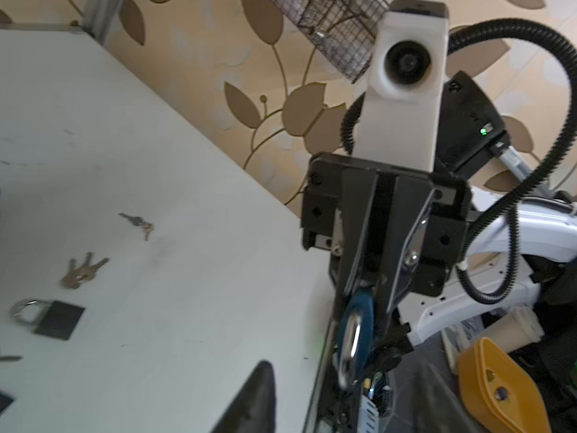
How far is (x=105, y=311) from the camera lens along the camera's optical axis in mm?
395

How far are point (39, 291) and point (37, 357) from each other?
64mm

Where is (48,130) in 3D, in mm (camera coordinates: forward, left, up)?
(504, 332, 116)

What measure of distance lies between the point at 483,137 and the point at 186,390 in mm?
398

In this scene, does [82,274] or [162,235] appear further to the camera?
[162,235]

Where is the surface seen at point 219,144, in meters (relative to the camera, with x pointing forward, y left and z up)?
(0.795, 0.162, 0.168)

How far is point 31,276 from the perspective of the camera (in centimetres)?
38.0

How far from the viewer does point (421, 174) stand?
0.149 metres

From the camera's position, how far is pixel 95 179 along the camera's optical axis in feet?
1.620

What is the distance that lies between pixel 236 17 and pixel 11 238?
20.44 inches

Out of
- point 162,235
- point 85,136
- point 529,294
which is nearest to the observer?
point 529,294

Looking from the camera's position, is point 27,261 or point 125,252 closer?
point 27,261

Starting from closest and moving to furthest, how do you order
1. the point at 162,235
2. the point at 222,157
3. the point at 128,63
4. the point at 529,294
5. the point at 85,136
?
the point at 529,294, the point at 162,235, the point at 85,136, the point at 222,157, the point at 128,63

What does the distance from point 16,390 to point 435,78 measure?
0.407 m

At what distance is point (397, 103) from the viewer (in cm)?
14.5

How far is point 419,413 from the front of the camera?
76 mm

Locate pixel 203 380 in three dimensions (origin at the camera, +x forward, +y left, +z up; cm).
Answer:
(40.1, 9.7, -18.4)

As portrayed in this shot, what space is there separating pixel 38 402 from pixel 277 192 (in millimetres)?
559

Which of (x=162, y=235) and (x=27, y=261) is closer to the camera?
(x=27, y=261)

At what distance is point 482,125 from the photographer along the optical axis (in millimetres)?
205

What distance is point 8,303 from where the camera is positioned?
357 mm

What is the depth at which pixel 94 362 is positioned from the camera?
360 mm

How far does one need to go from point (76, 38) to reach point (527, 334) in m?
1.192
